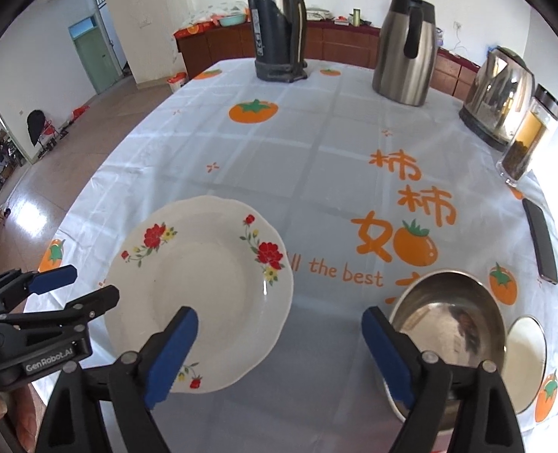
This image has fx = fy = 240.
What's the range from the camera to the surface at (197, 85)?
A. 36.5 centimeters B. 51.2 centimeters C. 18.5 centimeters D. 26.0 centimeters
B. 51.2 centimeters
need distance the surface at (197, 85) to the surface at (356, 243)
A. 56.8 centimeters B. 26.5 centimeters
A. 56.8 centimeters
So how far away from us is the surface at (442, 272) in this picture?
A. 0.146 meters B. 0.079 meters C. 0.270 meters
A. 0.146 meters
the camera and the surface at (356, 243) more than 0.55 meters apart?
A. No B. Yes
A. No
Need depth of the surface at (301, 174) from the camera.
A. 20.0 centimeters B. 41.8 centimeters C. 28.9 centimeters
C. 28.9 centimeters
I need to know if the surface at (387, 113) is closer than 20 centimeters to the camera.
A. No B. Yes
A. No
